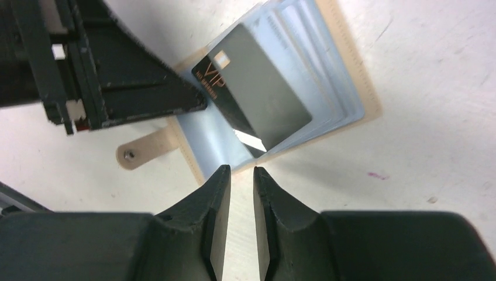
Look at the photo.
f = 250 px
Input: What is the true length of the grey credit card at (276, 113), not its size in pixels in mm? Reply in plain English.
Output: It measures roughly 86 mm.
Input: Is the grey credit card at (276, 113) small enough across to fit a 20 mm opening? Reply YES or NO.
Output: NO.
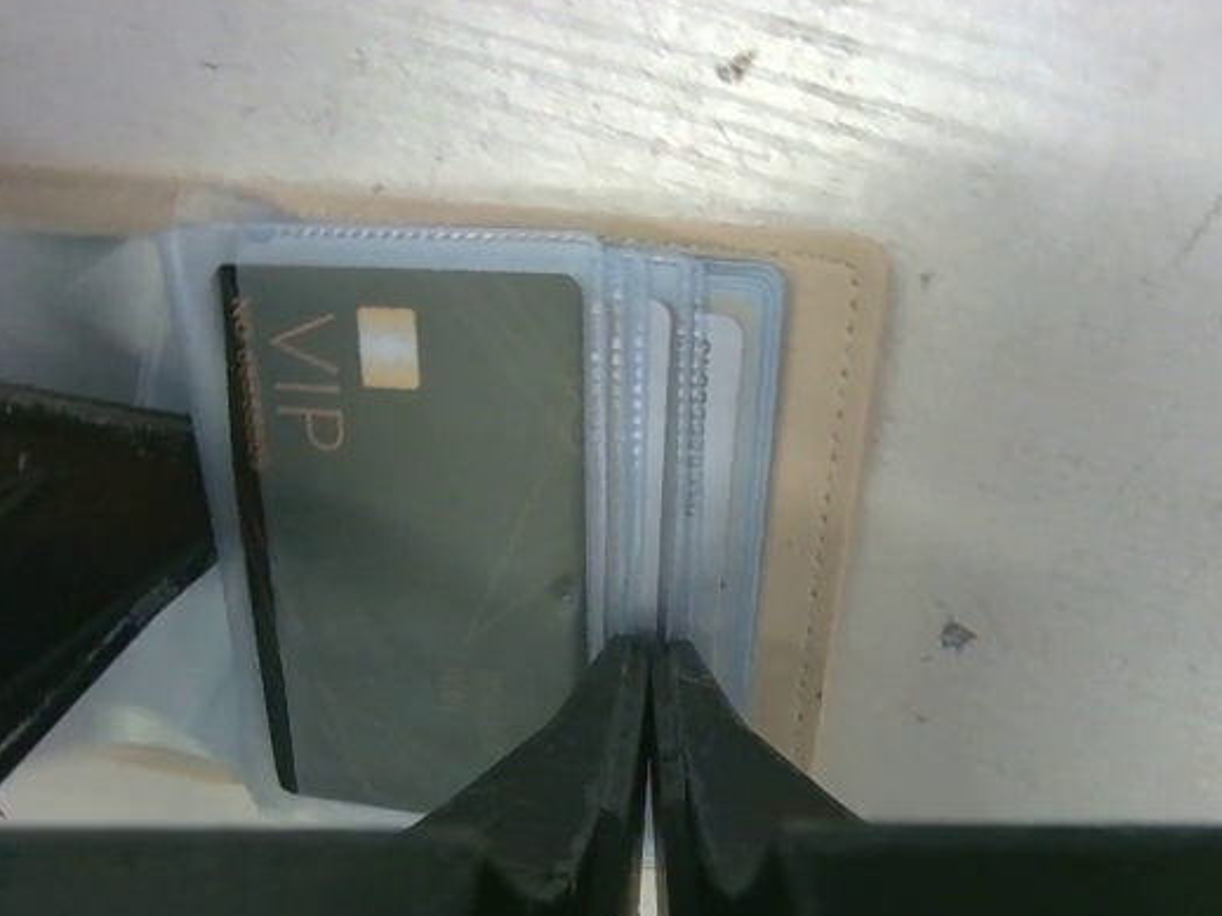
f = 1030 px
Input: Is the dark grey VIP credit card at (408, 370) small enough across to fit a 30 mm opening? Reply YES or NO.
Output: NO.
